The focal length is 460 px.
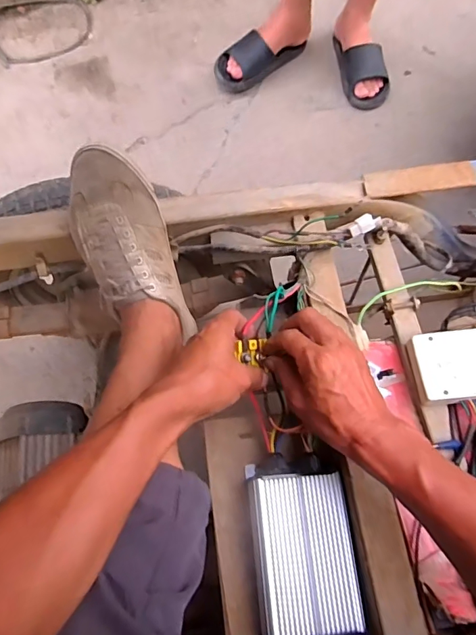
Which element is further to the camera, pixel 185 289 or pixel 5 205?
pixel 185 289

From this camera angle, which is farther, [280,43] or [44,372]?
[280,43]

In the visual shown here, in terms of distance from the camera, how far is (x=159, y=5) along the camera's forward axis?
53.83 inches

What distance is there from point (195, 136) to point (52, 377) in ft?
2.279

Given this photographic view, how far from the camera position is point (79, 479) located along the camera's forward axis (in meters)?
0.297

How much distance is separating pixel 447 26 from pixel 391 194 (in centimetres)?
100.0

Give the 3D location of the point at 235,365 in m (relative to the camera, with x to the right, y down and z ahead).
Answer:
(-0.002, 0.044, 0.418)

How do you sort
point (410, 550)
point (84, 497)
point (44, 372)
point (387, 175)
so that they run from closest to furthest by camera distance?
1. point (84, 497)
2. point (410, 550)
3. point (387, 175)
4. point (44, 372)

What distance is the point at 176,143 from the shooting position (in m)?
1.207

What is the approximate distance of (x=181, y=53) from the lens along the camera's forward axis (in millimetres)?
1296

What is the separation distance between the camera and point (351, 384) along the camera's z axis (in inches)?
16.01

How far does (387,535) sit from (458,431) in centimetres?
14.8

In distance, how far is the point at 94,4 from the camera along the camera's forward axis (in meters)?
1.376

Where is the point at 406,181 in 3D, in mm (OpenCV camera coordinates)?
(216, -173, 603)

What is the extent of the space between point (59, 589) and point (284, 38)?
1.293 metres

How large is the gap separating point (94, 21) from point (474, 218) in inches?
45.95

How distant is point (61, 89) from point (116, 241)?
955mm

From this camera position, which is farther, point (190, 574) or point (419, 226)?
point (419, 226)

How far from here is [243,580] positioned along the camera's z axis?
0.472 m

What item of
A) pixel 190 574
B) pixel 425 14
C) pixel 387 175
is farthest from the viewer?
pixel 425 14

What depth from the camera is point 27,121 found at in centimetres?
123.4

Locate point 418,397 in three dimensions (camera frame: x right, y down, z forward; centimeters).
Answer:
(20.9, 9.3, 53.1)

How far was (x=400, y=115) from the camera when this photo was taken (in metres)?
1.203
